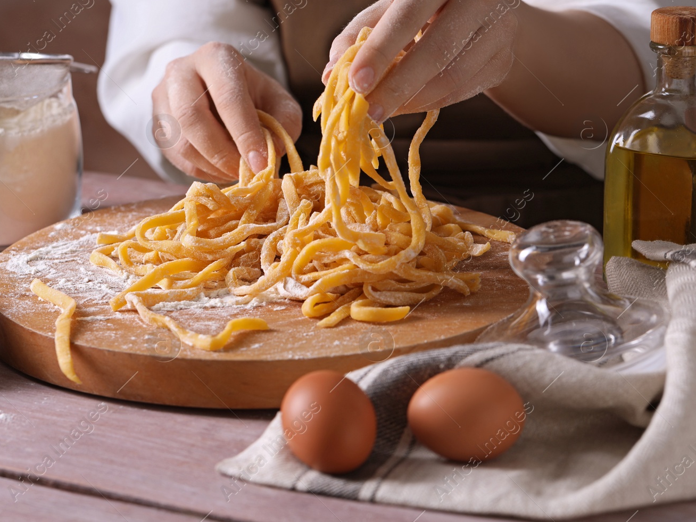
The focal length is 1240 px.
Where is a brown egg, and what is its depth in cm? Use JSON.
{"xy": [466, 414], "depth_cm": 57.4}
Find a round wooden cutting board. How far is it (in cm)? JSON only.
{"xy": [188, 368], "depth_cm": 65.6}
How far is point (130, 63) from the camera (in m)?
1.150
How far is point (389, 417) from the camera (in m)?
0.606
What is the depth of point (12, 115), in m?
0.886
